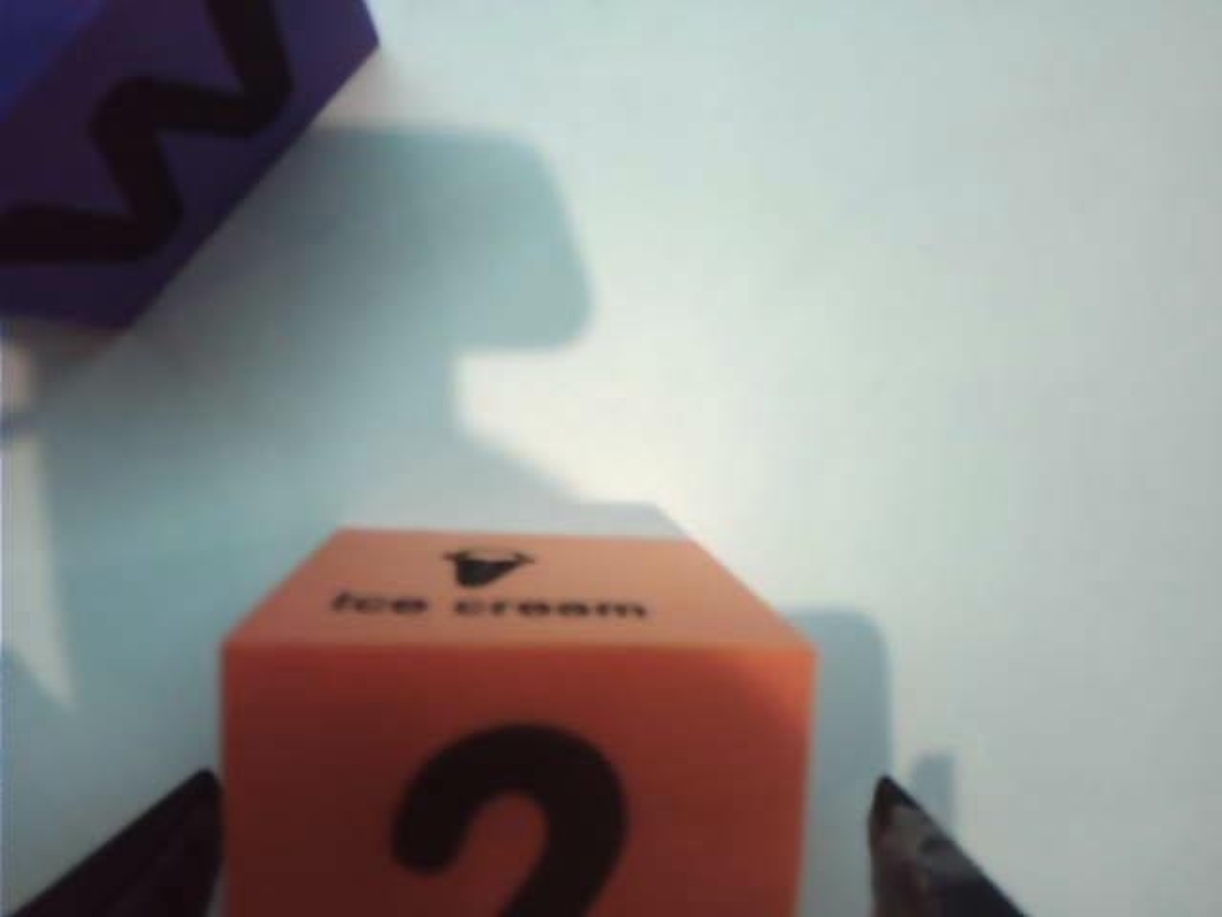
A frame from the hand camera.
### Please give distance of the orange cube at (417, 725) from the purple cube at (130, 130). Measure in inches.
roughly 2.3 inches

